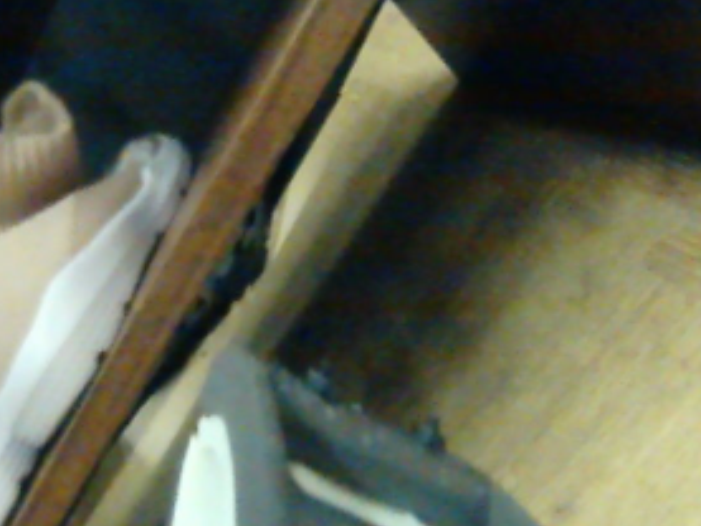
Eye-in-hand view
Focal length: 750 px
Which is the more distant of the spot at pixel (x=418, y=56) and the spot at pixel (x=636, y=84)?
The spot at pixel (x=418, y=56)

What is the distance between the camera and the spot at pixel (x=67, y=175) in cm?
Roughly 19.7 cm

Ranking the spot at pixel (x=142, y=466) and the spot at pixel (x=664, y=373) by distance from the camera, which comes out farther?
The spot at pixel (x=142, y=466)

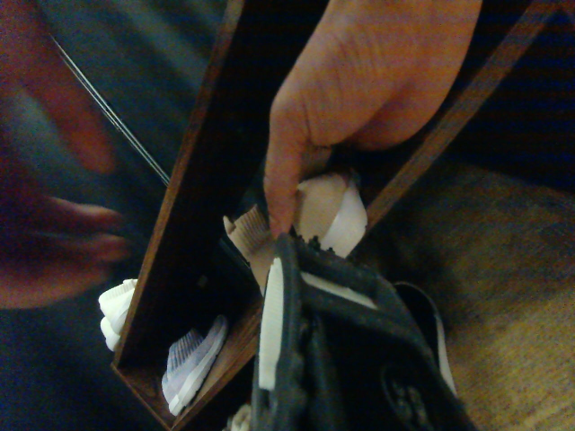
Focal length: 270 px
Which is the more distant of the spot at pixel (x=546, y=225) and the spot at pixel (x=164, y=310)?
The spot at pixel (x=164, y=310)

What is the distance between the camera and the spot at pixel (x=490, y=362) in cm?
Roughly 17.5 cm

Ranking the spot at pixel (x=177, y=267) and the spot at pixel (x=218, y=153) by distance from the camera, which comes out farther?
The spot at pixel (x=177, y=267)

